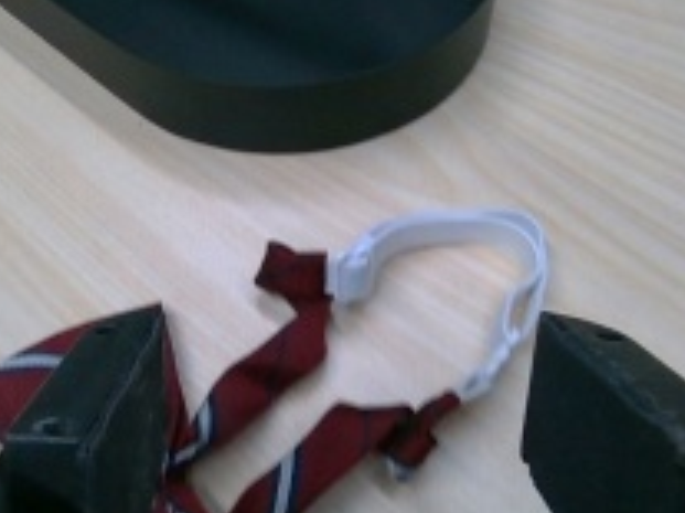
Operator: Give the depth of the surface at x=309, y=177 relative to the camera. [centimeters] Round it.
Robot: 24 centimeters
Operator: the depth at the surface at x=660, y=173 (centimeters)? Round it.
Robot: 24 centimeters
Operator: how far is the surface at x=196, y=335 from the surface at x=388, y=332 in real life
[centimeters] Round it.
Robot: 5 centimeters
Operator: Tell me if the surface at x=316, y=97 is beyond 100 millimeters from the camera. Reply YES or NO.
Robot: YES
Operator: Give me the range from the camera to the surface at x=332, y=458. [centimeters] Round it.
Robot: 17 centimeters
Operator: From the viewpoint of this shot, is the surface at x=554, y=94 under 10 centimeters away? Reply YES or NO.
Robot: NO
